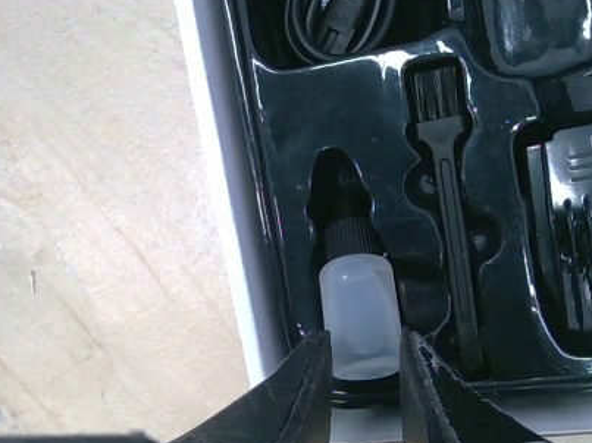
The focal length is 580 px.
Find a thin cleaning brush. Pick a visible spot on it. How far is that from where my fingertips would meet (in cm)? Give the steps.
Where the fingertips would meet: at (366, 342), depth ≈ 14.9 cm
Thin cleaning brush: at (437, 87), depth ≈ 14.9 cm
Ahead = object depth − fingertip depth = 14.9 − 14.9 = 0.0 cm
Right of the fingertips ≈ 1.8 cm
Down from the fingertips ≈ -6.6 cm
Total distance = √(ahead² + right² + down²) = √(0.0² + 1.8² + (-6.6)²) = 6.8 cm
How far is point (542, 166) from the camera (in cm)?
14.8
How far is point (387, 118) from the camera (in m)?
0.15
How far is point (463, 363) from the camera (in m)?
0.15
